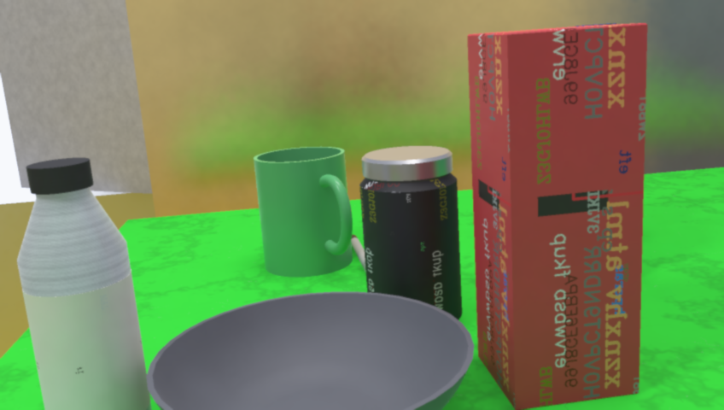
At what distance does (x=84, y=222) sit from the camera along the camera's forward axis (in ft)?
1.16

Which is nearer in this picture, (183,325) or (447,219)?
(447,219)

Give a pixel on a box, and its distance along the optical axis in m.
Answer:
(558, 209), 0.366 m

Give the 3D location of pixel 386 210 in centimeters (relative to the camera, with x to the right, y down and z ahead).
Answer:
(1.6, 0.4, 47.0)

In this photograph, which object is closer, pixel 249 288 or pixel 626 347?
pixel 626 347

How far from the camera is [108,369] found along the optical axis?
364 mm

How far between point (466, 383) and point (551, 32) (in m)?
0.21

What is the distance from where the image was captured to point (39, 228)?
350 millimetres

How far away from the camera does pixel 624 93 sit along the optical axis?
0.36 meters

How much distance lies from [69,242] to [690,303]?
0.42m

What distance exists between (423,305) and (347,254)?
230mm

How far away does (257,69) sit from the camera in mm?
1075

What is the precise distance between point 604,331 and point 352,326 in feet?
0.49

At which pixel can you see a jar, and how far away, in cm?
(412, 225), 46.7 cm

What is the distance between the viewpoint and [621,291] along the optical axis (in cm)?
38.1

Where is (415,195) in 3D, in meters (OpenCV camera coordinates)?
(0.035, -0.006, 0.463)

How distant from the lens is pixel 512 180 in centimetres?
35.9

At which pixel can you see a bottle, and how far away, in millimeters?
(79, 295), 351 millimeters

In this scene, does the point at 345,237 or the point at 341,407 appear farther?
the point at 345,237

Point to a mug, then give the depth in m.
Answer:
(304, 211), 0.618 m

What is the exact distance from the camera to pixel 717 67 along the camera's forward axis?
3.743ft
